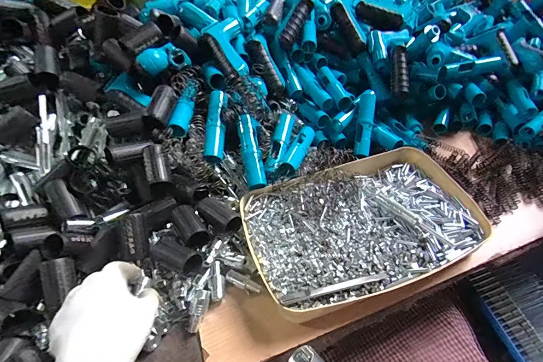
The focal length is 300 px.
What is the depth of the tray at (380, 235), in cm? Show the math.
Edge pixels: (258, 274), (472, 198)
Actual size ≈ 34.8 cm
Apparent size = √((472 - 258)² + (274 - 198)²) = 227 px
Distance from the camera = focal length · actual size / apparent size = 300 · 34.8 / 227 = 46.0 cm
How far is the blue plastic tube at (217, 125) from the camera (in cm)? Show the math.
Edge pixels: (218, 90), (213, 161)
Actual size ≈ 11.6 cm
Apparent size = √((218 - 213)² + (161 - 90)²) = 71 px
Distance from the camera = focal length · actual size / apparent size = 300 · 11.6 / 71 = 49.0 cm
